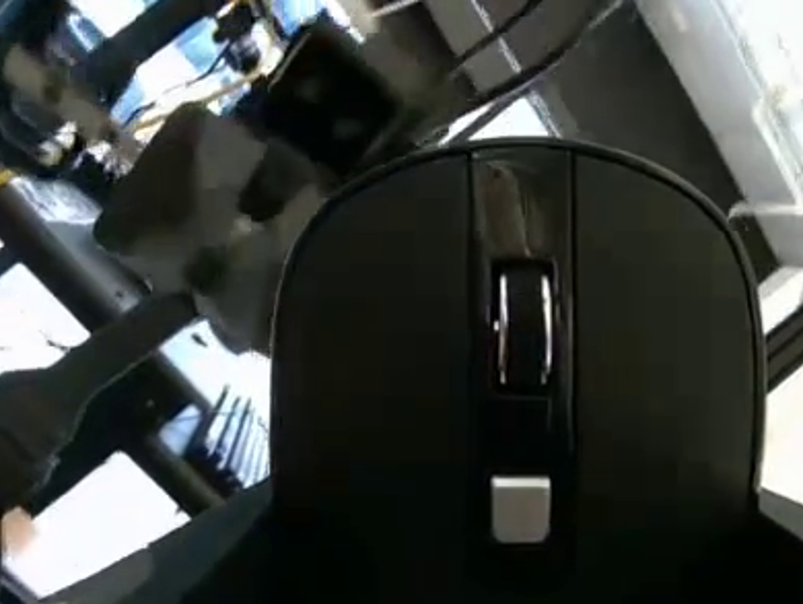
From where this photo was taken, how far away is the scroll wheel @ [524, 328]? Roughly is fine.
Somewhere near 0.08 meters.
